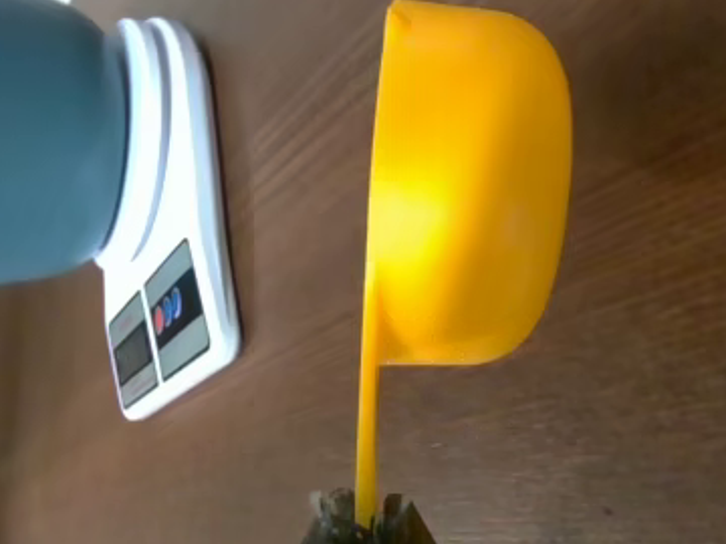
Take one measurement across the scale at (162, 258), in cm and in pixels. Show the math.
Physical size ≈ 20.2 cm
Opposite edges: (133, 21), (180, 393)
Size in pixels = sqrt((180 - 133)^2 + (393 - 21)^2) = 375 px
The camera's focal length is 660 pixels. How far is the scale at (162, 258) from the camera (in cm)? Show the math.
Distance = focal length * physical size / size in pixels = 660 * 20.2 / 375 = 35.6 cm
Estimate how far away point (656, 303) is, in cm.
14.3
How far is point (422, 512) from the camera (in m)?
0.199
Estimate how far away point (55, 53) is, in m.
0.310
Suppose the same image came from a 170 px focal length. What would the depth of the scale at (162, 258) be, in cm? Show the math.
Distance = focal length * physical size / size in pixels = 170 * 20.2 / 375 = 9.2 cm
